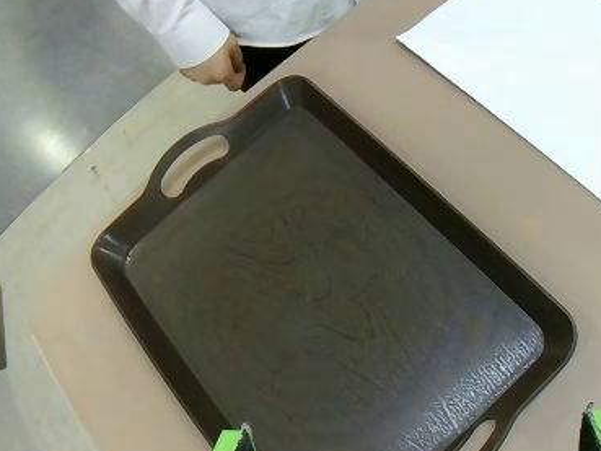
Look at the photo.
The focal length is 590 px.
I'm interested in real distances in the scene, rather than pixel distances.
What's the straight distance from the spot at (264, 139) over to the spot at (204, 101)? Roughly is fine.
I'd say 1274 mm.
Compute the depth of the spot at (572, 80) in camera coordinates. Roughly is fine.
It's about 541 mm away.
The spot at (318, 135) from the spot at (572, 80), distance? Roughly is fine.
Around 266 mm.
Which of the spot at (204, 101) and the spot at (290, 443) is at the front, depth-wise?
Pretty sure it's the spot at (290, 443).
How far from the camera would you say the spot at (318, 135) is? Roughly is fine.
Estimated at 587 mm.
